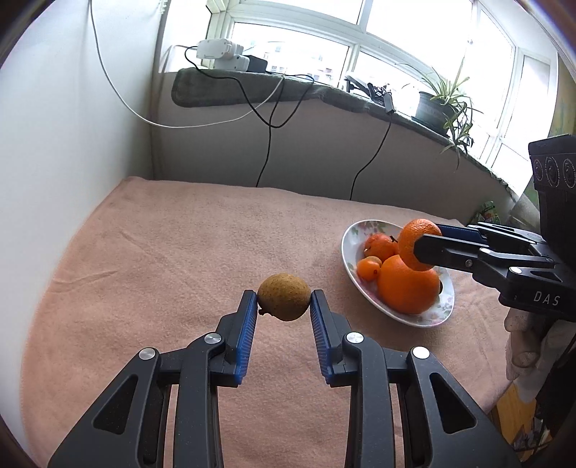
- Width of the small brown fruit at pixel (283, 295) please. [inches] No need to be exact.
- roughly 1 inch
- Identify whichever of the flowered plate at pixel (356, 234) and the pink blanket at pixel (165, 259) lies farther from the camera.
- That would be the flowered plate.
